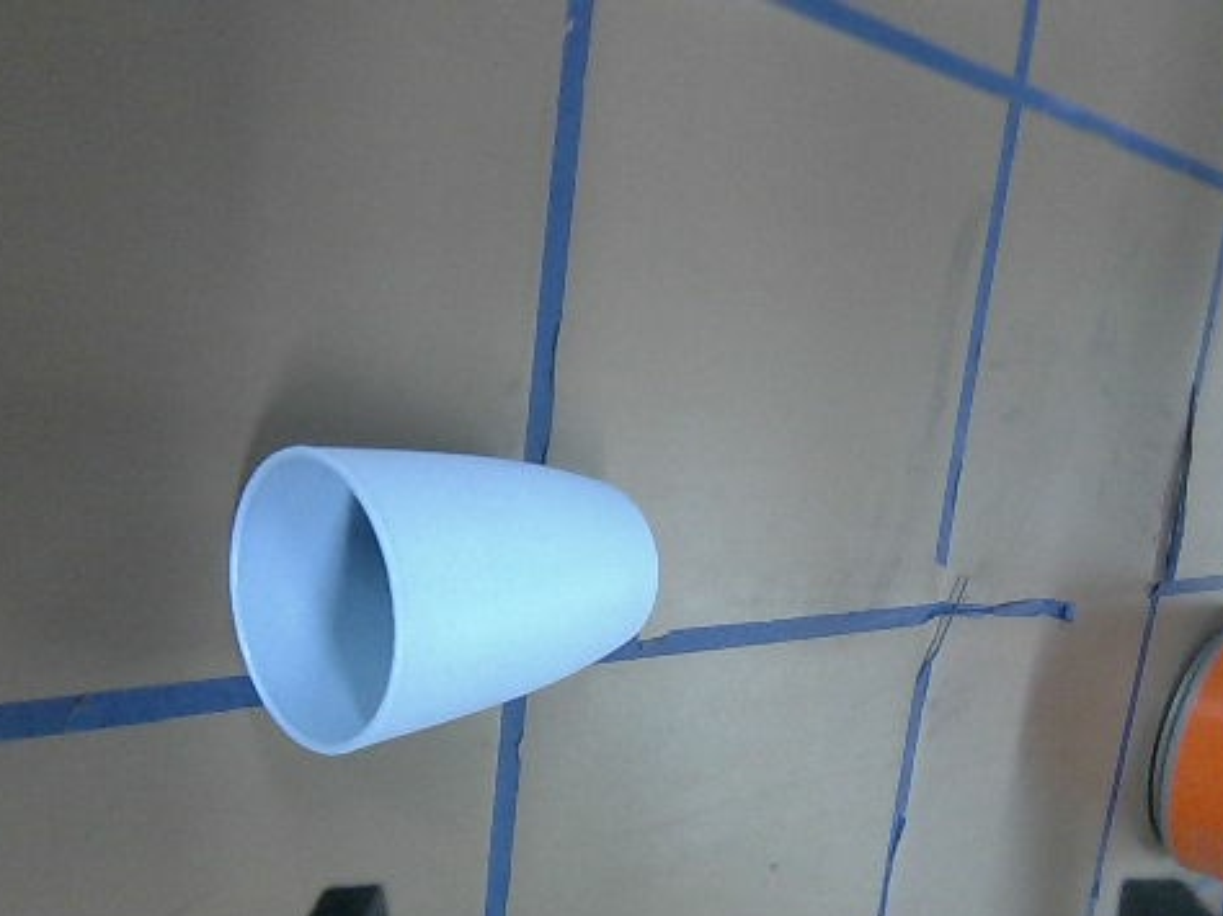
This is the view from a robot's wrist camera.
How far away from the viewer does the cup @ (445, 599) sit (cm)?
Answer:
approximately 29.2 cm
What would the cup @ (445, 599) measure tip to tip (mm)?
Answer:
approximately 121 mm
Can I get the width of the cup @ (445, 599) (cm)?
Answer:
approximately 7.0 cm
